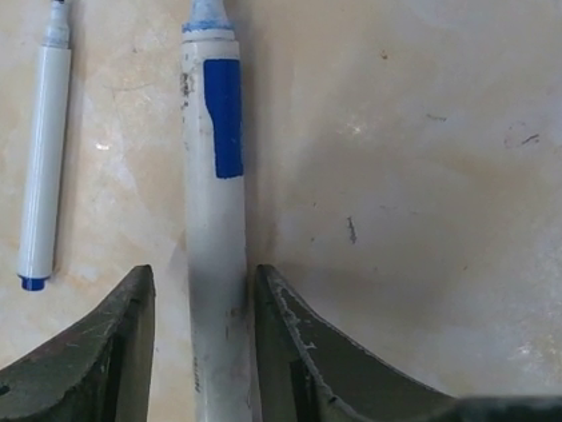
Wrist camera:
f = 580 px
Depth of the spot at pixel (x=136, y=274) from the viewer, in centimeters? Leave out the unit.
12.9
Depth of the spot at pixel (x=190, y=64) from the viewer, in centimeters? Leave out the unit.
13.4
Depth of the spot at pixel (x=355, y=233) from the viewer, in centimeters? Leave out the unit.
14.4
Depth of the spot at pixel (x=190, y=214) from the viewer, in centimeters? Leave out the unit.
14.3
Depth of the spot at pixel (x=122, y=26) from the viewer, in centimeters? Leave out the unit.
15.1
Depth of the spot at pixel (x=12, y=274) from the viewer, in centimeters? Leave out the unit.
17.6
